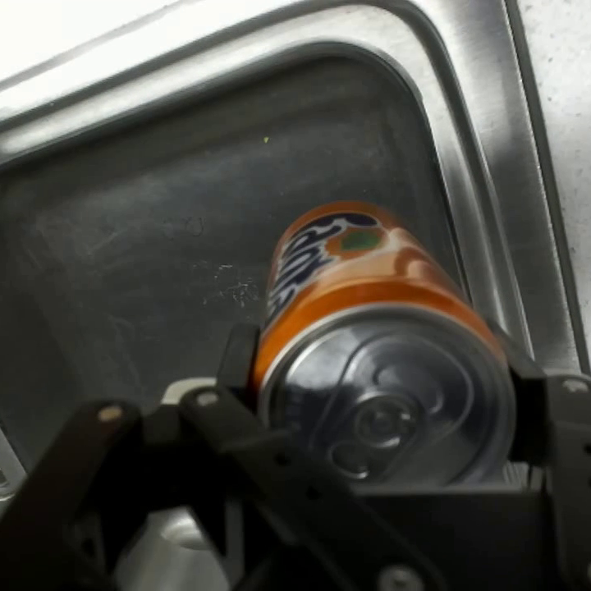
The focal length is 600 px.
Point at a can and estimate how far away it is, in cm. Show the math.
Pixel: (382, 380)
Edge pixels: (263, 325), (506, 368)
Span in the image = sqrt((506 - 263)^2 + (368 - 325)^2) = 247 px
Real span ≈ 5.6 cm
Depth = focal length * real span / span in the image = 600 * 5.6 / 247 = 13.6 cm
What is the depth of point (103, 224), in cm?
48.9
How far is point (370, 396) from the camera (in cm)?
13.5
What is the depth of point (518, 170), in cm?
28.8
